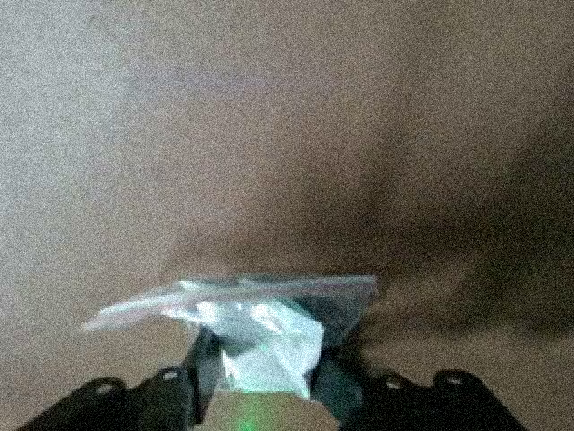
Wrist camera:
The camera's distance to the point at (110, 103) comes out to 8.6 cm.
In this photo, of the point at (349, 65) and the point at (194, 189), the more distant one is the point at (194, 189).
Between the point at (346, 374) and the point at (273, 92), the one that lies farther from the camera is the point at (346, 374).
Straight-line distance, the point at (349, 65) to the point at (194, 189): 5.4 cm.
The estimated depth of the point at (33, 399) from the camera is 27.0 cm.
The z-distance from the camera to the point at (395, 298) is 12.1 cm.
